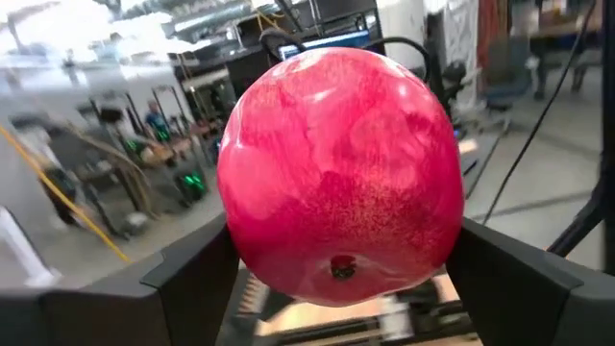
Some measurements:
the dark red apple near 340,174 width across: 6.5cm
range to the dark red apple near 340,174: 7.3cm
